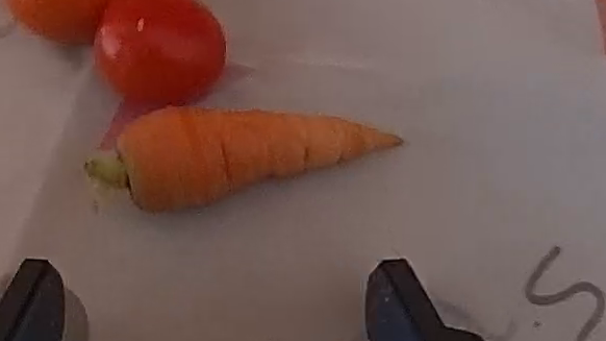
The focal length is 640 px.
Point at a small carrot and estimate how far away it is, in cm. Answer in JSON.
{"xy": [177, 155], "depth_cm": 13.4}
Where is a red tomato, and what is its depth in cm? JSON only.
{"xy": [160, 47], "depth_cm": 14.4}
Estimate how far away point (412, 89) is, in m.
0.148
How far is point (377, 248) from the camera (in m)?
0.129
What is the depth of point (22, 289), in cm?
10.7
